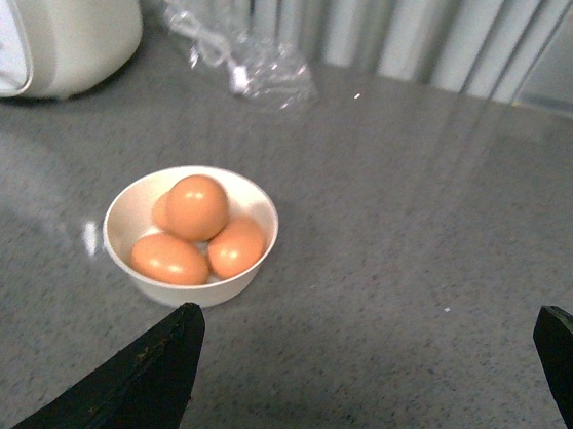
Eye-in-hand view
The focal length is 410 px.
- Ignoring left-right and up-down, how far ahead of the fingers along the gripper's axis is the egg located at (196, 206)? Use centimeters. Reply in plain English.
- The approach depth from the fingertips to the egg located at (196, 206) is about 17 cm.
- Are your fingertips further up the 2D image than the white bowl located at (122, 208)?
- No.
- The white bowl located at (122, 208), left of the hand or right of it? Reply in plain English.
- From the hand's current position, the white bowl located at (122, 208) is to the left.
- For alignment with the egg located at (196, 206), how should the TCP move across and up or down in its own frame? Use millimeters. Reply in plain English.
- The sideways and vertical offset from the gripper's axis to the egg located at (196, 206) is 97 mm left and 57 mm down.
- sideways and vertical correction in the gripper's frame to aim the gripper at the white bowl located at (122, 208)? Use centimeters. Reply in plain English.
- The alignment correction needed for the white bowl located at (122, 208) in the end effector's frame is 16 cm left and 7 cm down.
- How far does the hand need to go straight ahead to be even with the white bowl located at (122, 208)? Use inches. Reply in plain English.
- To be level with the white bowl located at (122, 208), the gripper must still advance 7 in.
